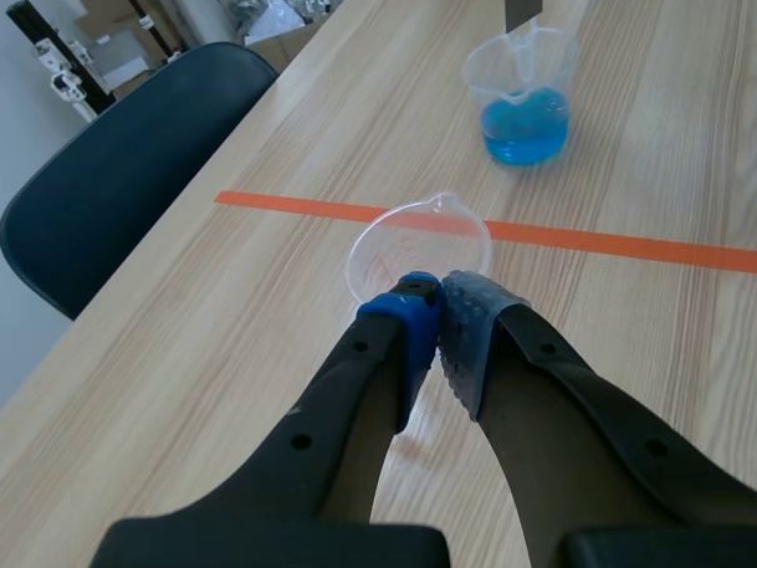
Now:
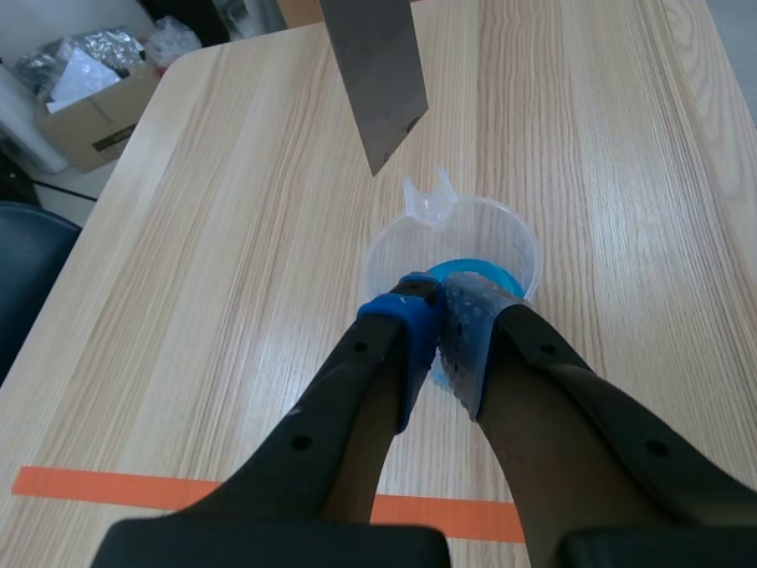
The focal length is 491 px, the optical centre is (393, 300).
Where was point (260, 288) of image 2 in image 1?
[393, 112]
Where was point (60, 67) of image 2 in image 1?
[261, 10]
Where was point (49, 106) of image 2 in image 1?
[245, 38]
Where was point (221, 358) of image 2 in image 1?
[358, 146]
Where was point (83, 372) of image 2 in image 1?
[267, 147]
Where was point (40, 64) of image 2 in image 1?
[247, 4]
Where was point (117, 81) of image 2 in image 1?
[302, 26]
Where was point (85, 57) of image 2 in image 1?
[282, 3]
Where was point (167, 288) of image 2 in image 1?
[330, 109]
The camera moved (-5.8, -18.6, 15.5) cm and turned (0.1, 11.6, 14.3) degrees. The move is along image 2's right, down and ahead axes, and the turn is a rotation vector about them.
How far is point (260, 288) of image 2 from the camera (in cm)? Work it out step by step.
Same point in image 1: (393, 112)
Lens distortion: small
Without the rotation = (393, 112) rotated by (-0.1, -11.6, -14.3) degrees = (245, 126)
Disparity in y = 126 - 288 = -162 px
Pixels from centre = 126 - 300 = -174 px
Depth = (focal length * move down - pixels from centre * move ahead) / disparity = (491 * (-18.6) - (-174) * 15.5) / (-162) = (-9132.6 - (-2697)) / (-162) = -6435.6 / (-162) = 39.7 cm
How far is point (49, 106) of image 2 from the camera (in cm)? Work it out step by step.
Same point in image 1: (245, 38)
Lens distortion: small
Without the rotation = (245, 38) rotated by (-0.1, -11.6, -14.3) degrees = (60, 75)
Disparity in y = 75 - 106 = -31 px
Pixels from centre = 75 - 300 = -225 px
Depth = (focal length * move down - pixels from centre * move ahead) / disparity = (491 * (-18.6) - (-225) * 15.5) / (-31) = (-9132.6 - (-3487.5)) / (-31) = -5645.1 / (-31) = 182.1 cm
